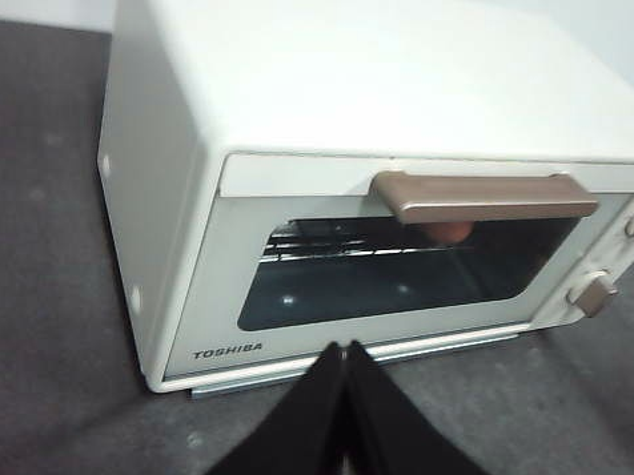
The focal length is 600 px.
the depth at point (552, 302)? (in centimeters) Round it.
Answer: ~47 centimeters.
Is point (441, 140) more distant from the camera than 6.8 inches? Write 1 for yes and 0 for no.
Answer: 1
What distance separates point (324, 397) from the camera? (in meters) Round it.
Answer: ~0.10 meters.
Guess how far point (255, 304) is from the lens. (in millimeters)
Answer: ~327 millimeters.
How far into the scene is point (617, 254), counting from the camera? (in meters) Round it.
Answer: ~0.45 meters.
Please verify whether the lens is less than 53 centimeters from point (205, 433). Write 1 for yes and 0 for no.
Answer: 1
